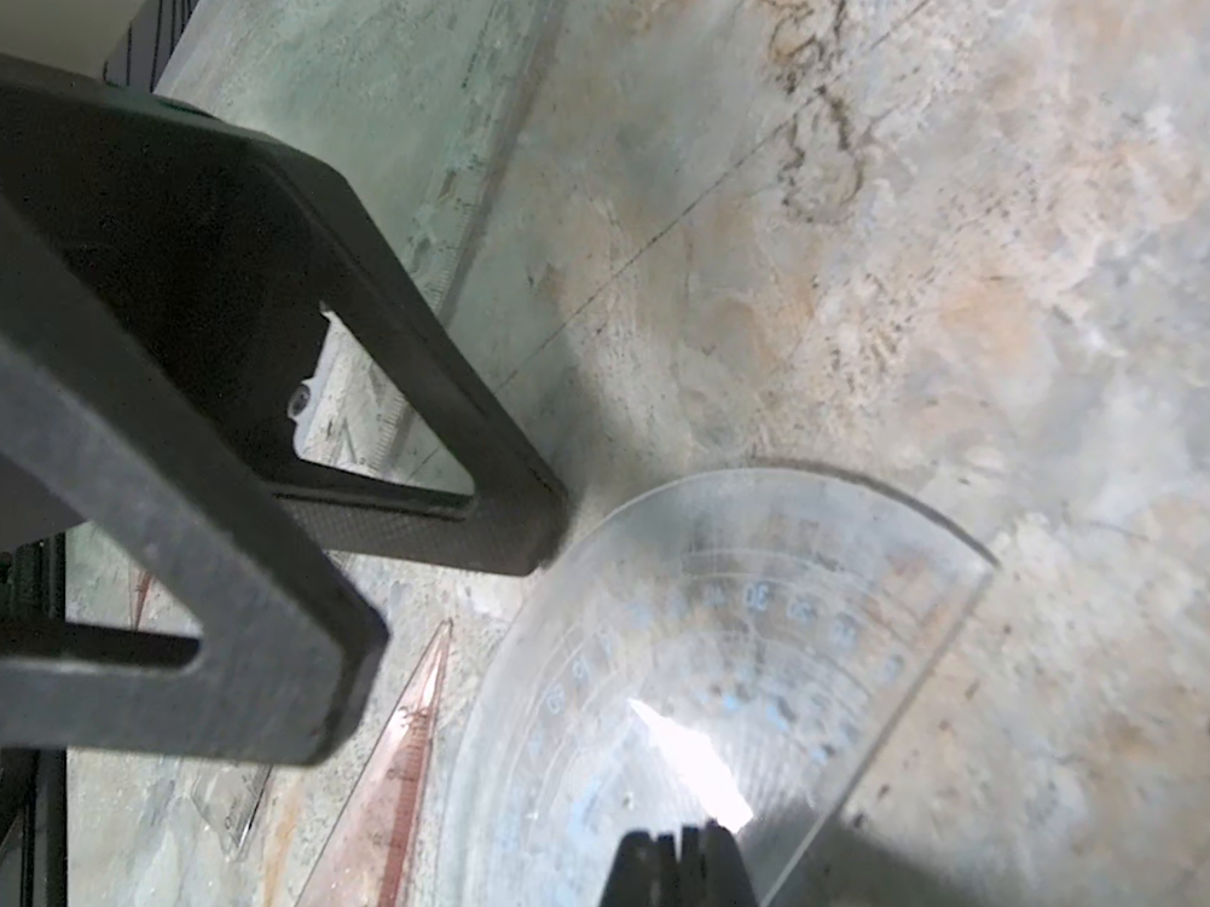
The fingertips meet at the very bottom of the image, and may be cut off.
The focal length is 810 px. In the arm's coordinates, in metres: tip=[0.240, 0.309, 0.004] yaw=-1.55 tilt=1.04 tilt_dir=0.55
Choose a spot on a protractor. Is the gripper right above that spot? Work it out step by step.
Protractor: at (675, 647)
Spot straight below the gripper: (702, 865)
Offset right in the picture ≈ -0.004 m
Offset up in the picture ≈ 0.024 m
Picture right, in the arm's axes = (cos(yaw), sin(yaw)) = (cos(-1.55), sin(-1.55)) = (0.021, -1.000)
Picture up, in the arm's axes = (-sin(yaw), cos(yaw)) = (1.000, 0.021)
Move = offset right × picture right + offset up × picture up = -0.004 × (0.021, -1.000) + 0.024 × (1.000, 0.021) = (0.024, 0.005) m
Goal = tip + move = (0.240, 0.309) + (0.024, 0.005) = (0.264, 0.314) m
Distance to move = √(0.024² + 0.005²) = 0.025 m
Lined up (within 0.02 m)? 0.025 ≥ 0.02, so no
